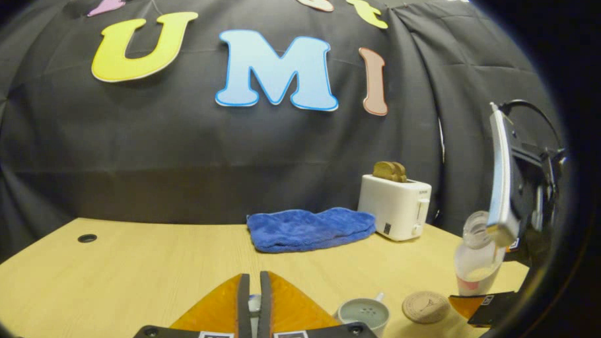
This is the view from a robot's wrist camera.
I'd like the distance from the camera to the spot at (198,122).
0.495 m.
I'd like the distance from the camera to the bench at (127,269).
0.236 m.
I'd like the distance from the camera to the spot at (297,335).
0.060 m.
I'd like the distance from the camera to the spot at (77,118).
0.326 m.
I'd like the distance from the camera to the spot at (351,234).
0.500 m.
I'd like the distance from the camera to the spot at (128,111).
0.407 m.
